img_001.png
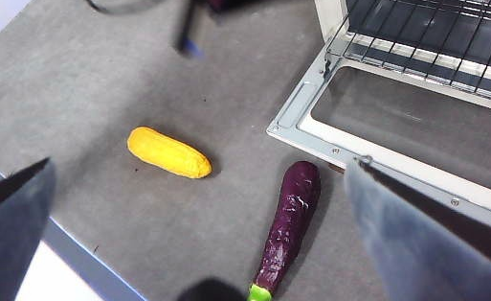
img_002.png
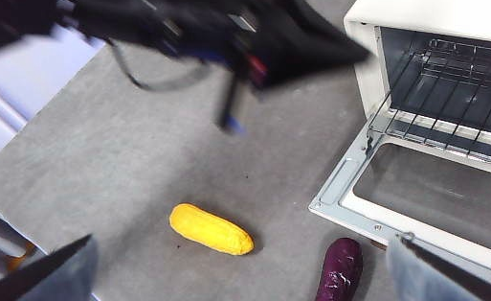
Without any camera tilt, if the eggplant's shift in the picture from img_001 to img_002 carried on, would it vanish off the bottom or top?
bottom
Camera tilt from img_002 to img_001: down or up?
down
